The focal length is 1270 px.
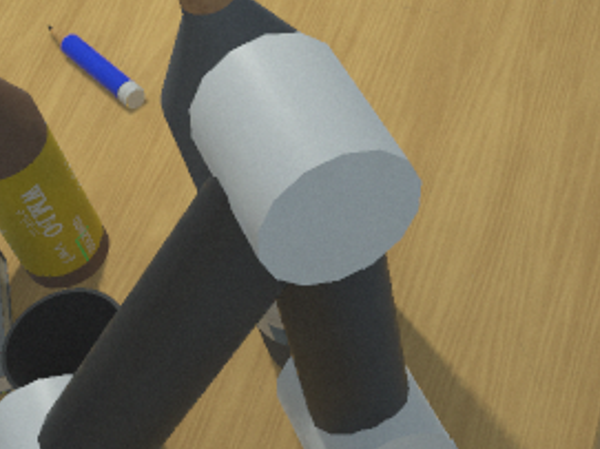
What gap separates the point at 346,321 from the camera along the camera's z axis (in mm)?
566

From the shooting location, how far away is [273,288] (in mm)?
534

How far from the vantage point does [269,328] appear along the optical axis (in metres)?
0.789

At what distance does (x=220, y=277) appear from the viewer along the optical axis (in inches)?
20.63

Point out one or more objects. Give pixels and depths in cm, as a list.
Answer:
- marker [100,69]: 102.5 cm
- bottle [16,169]: 82.0 cm

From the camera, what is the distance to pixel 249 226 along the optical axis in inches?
19.41

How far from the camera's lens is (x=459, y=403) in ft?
2.589

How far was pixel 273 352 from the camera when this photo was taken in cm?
82.2
